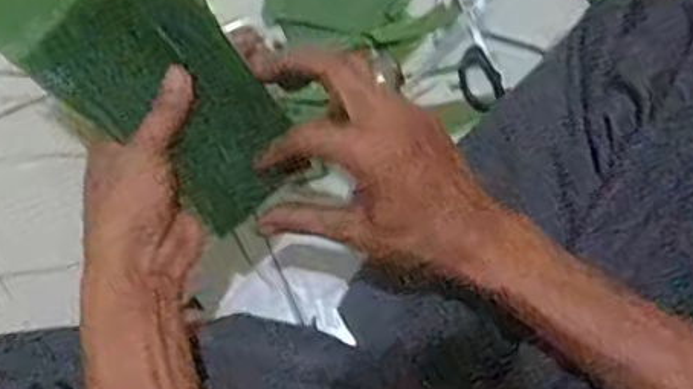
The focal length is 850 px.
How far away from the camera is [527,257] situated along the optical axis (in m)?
0.468

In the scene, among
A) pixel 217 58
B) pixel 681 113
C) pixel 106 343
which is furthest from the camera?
pixel 681 113

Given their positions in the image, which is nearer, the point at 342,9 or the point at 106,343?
the point at 106,343

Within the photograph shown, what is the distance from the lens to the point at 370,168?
45.8 centimetres

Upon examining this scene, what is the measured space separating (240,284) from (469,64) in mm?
241

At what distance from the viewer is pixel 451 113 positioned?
654mm

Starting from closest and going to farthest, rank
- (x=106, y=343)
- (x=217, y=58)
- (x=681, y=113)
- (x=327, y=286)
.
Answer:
(x=106, y=343)
(x=217, y=58)
(x=681, y=113)
(x=327, y=286)

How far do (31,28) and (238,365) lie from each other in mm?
231

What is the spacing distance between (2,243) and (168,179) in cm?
22.9

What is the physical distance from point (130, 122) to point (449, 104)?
0.270m

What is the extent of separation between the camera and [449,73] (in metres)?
0.660

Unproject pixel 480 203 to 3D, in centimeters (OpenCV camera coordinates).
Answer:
(7.5, 0.5, 47.6)

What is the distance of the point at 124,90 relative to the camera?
0.471 meters

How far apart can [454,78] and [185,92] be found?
0.254m

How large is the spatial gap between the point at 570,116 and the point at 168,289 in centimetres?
27.9

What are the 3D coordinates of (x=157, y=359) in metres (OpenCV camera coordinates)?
(-0.097, 0.085, 0.439)

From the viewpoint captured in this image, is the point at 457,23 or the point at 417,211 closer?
the point at 417,211

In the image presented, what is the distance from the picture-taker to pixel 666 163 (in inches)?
20.77

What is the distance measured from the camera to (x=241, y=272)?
622 mm

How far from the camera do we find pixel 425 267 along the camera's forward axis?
0.470m

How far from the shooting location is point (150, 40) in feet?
1.545

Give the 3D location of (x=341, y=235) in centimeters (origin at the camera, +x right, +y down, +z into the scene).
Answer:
(-0.3, 2.3, 47.2)

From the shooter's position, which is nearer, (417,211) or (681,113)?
(417,211)
